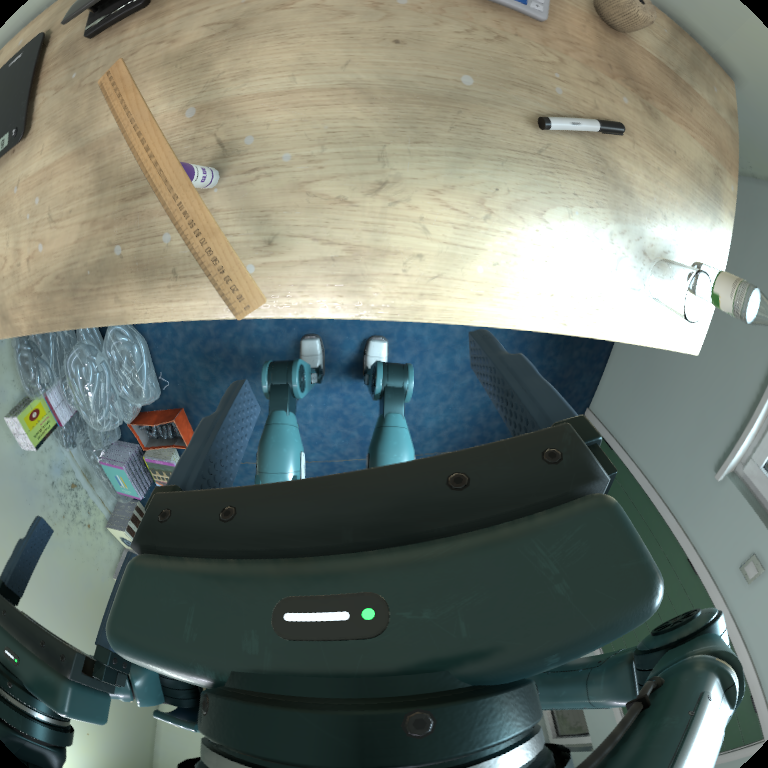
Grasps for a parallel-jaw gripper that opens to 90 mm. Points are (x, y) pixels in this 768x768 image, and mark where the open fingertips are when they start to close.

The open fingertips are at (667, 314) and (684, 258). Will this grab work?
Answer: Yes

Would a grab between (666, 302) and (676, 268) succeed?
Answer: No

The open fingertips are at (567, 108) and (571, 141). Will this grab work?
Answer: Yes

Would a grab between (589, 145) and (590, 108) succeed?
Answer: Yes

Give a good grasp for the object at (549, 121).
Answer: [[579, 112], [585, 139]]

